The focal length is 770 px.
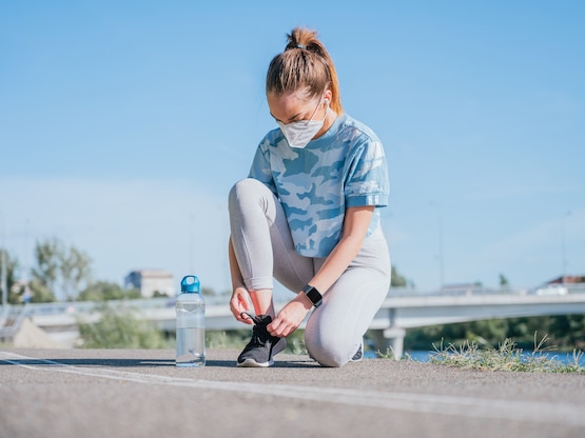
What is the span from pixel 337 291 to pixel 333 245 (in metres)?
0.35

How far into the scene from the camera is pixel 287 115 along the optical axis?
4.32 metres

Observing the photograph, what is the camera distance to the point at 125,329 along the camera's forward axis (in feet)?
99.7

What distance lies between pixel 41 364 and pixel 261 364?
1.45 meters

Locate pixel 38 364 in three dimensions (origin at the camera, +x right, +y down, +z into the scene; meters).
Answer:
(-1.55, 0.89, 4.70)

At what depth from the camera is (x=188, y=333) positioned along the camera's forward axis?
4695 mm

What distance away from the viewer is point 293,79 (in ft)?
13.8

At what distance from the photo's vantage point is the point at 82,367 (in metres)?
4.35

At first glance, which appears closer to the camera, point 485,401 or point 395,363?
point 485,401

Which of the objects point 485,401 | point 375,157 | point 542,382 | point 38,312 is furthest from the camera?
point 38,312

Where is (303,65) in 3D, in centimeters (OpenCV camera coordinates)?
(6, -85, 426)

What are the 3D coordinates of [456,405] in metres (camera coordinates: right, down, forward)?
(0.49, 0.55, 2.28)

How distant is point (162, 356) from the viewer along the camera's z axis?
571 cm

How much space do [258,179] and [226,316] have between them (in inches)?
1428

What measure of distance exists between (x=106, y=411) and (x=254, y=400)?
1.53 feet

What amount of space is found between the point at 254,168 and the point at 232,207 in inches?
16.9

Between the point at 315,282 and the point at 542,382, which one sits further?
the point at 315,282

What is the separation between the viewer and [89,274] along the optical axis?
6789 cm

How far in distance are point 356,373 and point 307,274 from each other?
3.49 ft

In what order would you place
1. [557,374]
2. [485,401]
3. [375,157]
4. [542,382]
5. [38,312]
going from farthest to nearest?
[38,312], [375,157], [557,374], [542,382], [485,401]

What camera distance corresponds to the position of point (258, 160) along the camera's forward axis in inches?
192

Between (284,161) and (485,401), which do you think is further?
(284,161)

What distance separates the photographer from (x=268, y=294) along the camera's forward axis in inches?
173
